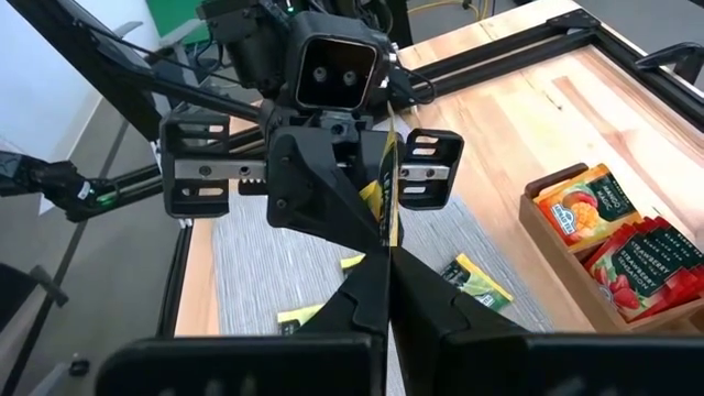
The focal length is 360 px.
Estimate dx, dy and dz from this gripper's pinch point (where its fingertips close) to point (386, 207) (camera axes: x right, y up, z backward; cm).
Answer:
(0.0, 1.5, -1.9)

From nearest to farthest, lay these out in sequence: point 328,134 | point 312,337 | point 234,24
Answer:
1. point 312,337
2. point 328,134
3. point 234,24

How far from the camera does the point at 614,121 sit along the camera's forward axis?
1.576 feet

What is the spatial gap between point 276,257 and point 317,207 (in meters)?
0.34

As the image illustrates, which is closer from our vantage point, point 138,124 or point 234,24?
point 234,24

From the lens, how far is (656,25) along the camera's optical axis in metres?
1.83

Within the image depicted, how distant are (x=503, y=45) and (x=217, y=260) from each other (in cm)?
60.8

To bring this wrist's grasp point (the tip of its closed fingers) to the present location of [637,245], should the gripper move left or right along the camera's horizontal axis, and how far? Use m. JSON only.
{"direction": "right", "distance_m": 0.237}

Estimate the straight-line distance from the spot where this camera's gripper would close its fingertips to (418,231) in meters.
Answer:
0.36

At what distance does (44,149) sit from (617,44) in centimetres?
311.7

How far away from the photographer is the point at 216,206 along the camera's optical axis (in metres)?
0.20

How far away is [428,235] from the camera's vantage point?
455 millimetres

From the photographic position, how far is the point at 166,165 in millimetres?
183

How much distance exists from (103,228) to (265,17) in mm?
2250

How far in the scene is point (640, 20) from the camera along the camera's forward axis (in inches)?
74.68

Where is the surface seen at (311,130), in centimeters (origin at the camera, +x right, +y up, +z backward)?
(-2.5, 3.6, -19.1)

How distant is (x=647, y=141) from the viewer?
447 millimetres

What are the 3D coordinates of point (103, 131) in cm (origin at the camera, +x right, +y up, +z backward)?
(-187.7, 49.0, -258.8)

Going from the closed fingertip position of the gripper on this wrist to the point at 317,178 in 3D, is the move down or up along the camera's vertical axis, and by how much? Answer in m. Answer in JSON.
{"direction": "up", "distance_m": 0.028}

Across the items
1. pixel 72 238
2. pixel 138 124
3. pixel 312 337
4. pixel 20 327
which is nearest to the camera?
pixel 312 337

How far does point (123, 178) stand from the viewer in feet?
2.26

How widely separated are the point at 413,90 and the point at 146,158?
6.927 ft

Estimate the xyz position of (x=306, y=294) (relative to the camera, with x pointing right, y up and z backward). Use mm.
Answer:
(-67, -123, -452)

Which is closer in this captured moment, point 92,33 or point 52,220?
point 92,33

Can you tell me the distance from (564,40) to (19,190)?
0.96 metres

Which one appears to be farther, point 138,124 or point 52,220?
point 52,220

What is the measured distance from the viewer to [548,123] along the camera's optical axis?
1.678 ft
